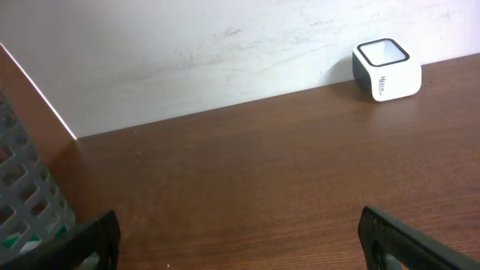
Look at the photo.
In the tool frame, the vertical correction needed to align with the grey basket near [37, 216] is 12.3 centimeters down.
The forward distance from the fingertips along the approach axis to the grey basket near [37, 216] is 12.6 centimeters.
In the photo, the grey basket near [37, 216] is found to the left of the gripper.
